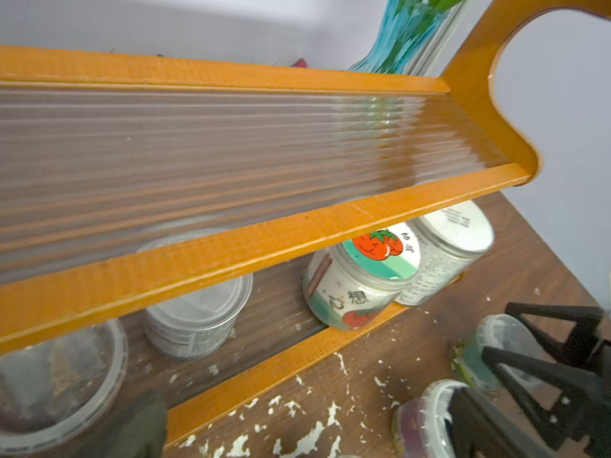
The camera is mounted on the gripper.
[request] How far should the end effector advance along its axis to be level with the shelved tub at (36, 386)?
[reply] 1.5 in
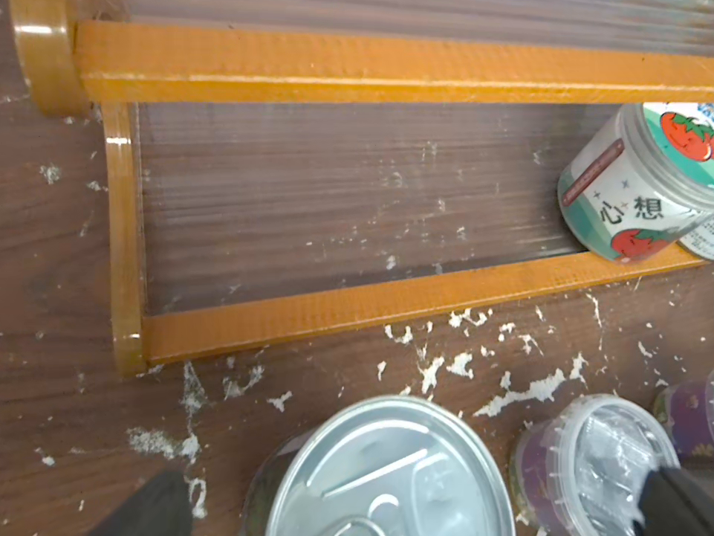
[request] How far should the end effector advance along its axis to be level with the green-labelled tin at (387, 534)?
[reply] 1.0 in
